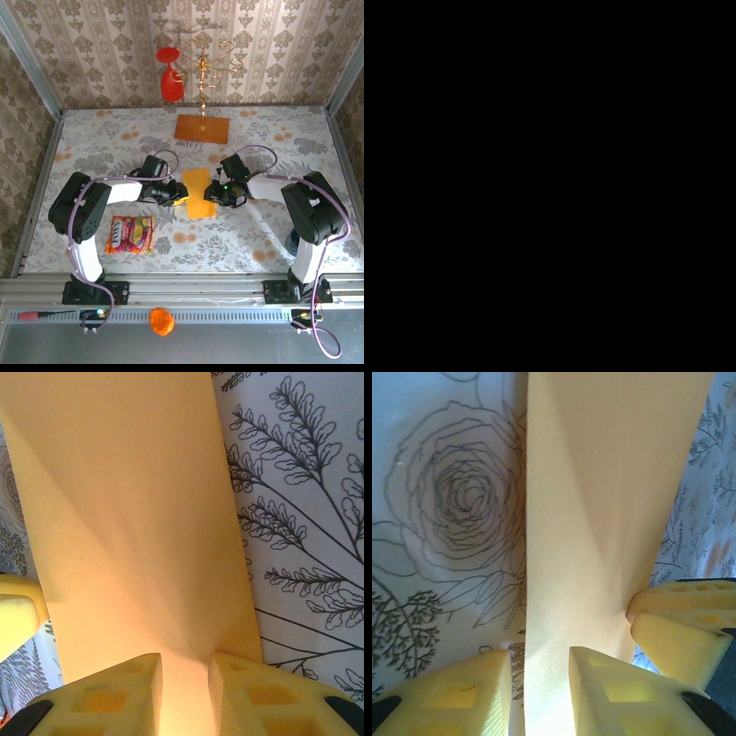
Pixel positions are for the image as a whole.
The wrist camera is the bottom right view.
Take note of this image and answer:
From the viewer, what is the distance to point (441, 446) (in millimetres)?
59

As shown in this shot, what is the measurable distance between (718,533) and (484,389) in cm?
25.4

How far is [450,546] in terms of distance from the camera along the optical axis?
0.223ft

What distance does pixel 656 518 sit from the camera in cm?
15.2

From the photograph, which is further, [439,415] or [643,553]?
[643,553]

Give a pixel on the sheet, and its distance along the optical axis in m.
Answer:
(608, 501), 0.114 m

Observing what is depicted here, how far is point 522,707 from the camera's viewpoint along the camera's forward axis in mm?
113

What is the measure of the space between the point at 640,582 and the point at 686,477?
0.063 m

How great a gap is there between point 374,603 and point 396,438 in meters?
0.033

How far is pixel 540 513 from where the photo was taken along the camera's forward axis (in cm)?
8.8

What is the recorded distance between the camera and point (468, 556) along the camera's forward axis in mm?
73

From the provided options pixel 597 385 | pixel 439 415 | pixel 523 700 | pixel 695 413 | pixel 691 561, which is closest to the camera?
pixel 439 415

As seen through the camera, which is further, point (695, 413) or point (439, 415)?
point (695, 413)

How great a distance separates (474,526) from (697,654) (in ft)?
0.331

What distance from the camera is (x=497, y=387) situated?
0.212 feet

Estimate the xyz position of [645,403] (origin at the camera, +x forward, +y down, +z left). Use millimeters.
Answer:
(112, -56, -34)

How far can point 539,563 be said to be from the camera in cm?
9.4

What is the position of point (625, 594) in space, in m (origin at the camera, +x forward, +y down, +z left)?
(0.153, 0.021, -0.036)
